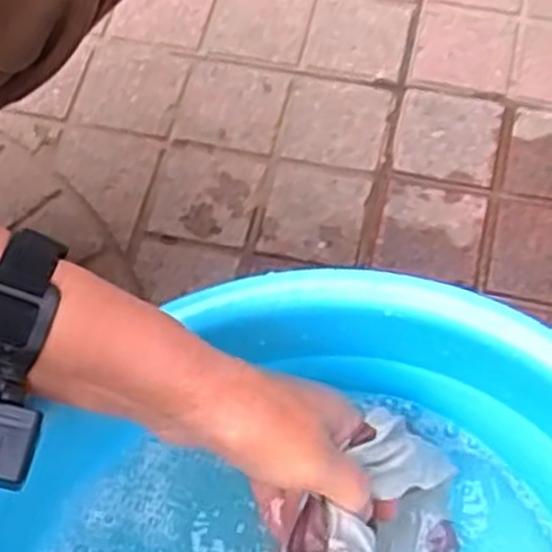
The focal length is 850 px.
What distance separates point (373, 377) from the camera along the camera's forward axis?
0.47 meters

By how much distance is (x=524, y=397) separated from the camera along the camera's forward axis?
424 mm

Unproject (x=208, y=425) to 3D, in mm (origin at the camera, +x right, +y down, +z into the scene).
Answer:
(-29, 64, 363)

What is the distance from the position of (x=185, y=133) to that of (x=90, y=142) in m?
0.07

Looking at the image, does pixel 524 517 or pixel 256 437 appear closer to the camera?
pixel 256 437

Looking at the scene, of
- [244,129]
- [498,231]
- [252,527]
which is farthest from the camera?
[244,129]

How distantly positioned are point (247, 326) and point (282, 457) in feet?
0.30

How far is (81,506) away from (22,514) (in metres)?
0.03

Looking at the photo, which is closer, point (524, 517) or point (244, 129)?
point (524, 517)

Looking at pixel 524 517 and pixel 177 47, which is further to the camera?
pixel 177 47

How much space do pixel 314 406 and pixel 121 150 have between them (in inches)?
12.86

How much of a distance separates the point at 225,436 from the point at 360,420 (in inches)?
2.98

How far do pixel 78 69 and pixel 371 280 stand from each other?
0.37m

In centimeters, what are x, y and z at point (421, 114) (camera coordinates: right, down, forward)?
(10.8, -11.9, 63.6)

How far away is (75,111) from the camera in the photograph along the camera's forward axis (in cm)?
67.1

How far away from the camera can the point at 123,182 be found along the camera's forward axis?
63.0cm

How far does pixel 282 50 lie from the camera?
67.5 centimetres

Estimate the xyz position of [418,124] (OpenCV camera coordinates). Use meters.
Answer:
(0.105, -0.111, 0.633)

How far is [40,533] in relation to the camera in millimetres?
440

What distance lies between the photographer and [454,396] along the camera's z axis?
458 millimetres

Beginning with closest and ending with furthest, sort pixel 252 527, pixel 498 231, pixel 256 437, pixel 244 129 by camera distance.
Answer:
1. pixel 256 437
2. pixel 252 527
3. pixel 498 231
4. pixel 244 129

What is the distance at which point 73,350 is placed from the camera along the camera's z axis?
34.9 cm

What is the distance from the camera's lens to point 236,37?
687 mm
